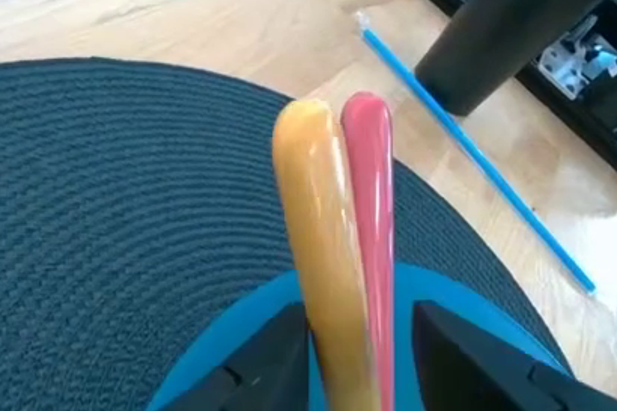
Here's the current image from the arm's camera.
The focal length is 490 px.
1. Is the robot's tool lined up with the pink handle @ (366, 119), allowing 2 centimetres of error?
No
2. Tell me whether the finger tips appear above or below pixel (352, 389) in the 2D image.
Above
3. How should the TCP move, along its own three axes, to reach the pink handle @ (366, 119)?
Right by 0.5 centimetres, up by 3.9 centimetres, forward by 4.0 centimetres
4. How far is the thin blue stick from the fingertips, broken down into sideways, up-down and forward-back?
Right by 4.2 centimetres, up by 6.2 centimetres, forward by 31.5 centimetres
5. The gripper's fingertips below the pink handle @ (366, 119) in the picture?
Yes
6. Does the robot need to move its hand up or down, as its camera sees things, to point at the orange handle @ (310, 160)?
Up
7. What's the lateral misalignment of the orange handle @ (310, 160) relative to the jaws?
Left by 1.0 centimetres
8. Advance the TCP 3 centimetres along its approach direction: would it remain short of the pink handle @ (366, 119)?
Yes
